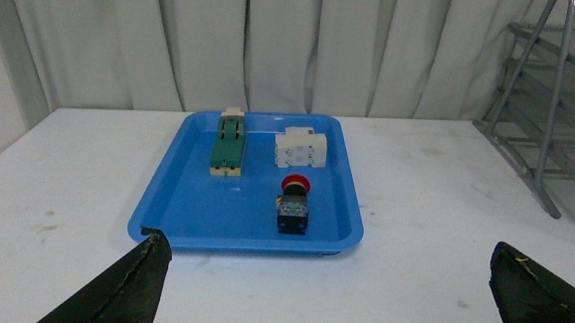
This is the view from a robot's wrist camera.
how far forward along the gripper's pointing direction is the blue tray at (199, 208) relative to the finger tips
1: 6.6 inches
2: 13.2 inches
2
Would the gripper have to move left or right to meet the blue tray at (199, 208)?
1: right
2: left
2
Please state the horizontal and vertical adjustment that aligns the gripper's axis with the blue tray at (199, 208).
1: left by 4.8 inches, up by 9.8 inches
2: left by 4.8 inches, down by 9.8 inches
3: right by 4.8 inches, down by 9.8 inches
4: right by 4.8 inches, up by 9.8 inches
2
